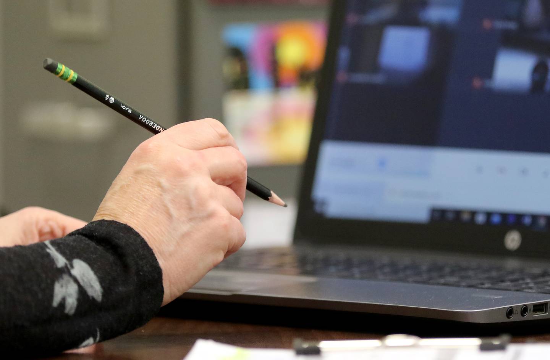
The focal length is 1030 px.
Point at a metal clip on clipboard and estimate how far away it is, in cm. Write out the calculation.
Position in the image: (401, 344)
Endpoints: (293, 346), (510, 339)
Span in pixels = sqrt((510 - 293)^2 + (346 - 339)^2) = 217 px
Real span ≈ 12.2 cm
Depth = focal length * real span / span in pixels = 1030 * 12.2 / 217 = 57.9 cm
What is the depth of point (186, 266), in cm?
67.1
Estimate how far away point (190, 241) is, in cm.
67.5
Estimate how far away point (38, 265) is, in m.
0.620
